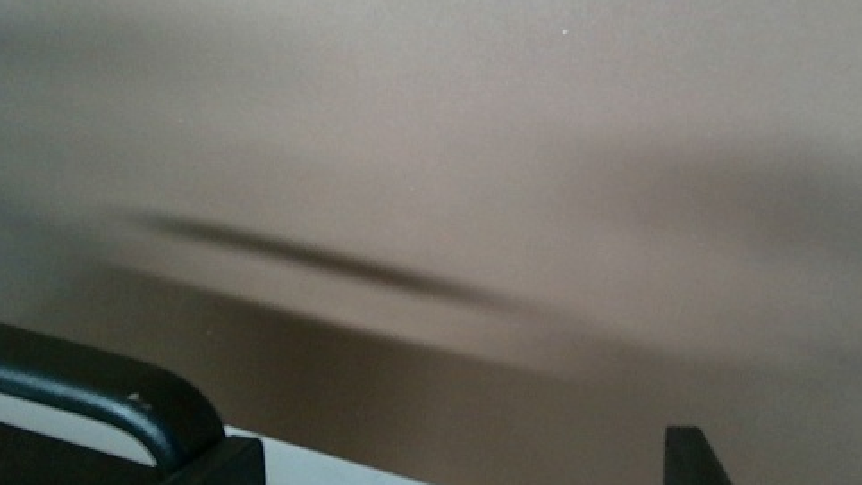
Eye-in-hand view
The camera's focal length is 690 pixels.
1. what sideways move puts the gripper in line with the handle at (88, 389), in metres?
0.07 metres to the left.
